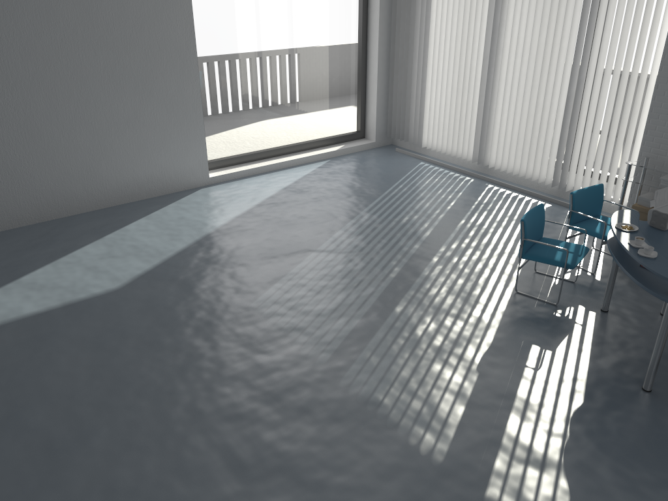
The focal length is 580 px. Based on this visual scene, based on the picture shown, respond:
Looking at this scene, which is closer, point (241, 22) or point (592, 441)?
point (592, 441)

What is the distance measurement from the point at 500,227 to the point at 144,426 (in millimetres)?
4478

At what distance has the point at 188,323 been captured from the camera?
4.83 m

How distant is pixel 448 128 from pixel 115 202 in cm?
472

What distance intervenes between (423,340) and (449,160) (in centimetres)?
484

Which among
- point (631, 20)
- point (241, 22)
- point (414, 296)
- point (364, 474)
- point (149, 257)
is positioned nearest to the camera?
point (364, 474)

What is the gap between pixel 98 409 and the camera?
3.88 metres

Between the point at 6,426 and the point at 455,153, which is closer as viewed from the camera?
the point at 6,426

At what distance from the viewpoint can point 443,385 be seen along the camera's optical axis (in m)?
4.10

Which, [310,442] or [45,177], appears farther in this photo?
[45,177]

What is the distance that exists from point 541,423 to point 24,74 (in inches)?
236

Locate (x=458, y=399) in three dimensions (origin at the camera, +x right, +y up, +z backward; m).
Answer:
(0.85, -1.02, -3.97)

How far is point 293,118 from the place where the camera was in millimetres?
8784

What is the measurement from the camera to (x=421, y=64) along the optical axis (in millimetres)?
8644

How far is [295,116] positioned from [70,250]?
4028 mm

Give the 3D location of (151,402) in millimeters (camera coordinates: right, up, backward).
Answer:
(-1249, -1036, -3950)

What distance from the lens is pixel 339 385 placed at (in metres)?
4.10

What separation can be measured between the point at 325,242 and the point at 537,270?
218cm

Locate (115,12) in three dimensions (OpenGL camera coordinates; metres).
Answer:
(-2.45, 2.67, -6.47)

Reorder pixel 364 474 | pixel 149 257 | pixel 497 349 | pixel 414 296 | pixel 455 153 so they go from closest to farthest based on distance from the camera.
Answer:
pixel 364 474 < pixel 497 349 < pixel 414 296 < pixel 149 257 < pixel 455 153

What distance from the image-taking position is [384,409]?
3872mm

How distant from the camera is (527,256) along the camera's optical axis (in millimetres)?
5105

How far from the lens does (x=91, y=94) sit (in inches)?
260
